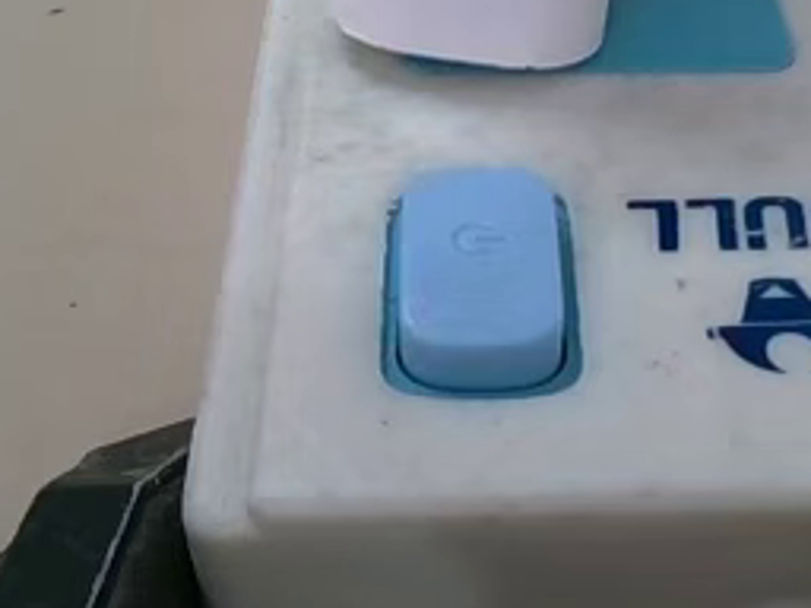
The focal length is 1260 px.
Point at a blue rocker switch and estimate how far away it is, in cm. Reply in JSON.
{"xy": [479, 299], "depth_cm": 8.0}
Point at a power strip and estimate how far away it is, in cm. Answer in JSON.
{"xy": [635, 394], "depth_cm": 7.9}
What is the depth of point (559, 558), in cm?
7.6
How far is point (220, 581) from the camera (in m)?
0.07
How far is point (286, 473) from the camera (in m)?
0.07
